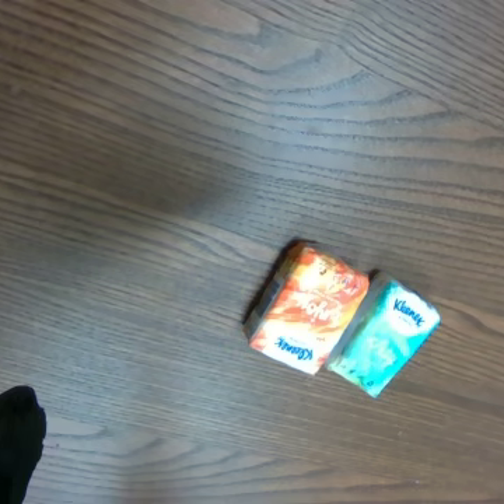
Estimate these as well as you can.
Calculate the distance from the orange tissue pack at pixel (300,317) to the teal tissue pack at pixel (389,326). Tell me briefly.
About 6.1 cm, straight-line.

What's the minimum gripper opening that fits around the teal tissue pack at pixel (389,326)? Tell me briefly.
Looks like 4.6 cm.

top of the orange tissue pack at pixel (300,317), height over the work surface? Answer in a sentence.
Its top is 2.8 cm up.

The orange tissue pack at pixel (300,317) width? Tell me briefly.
Approximately 5.8 cm.

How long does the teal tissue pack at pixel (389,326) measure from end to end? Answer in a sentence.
I'd say 7.3 cm.

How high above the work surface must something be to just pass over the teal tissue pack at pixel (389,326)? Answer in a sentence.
Its top is 3.2 cm up.

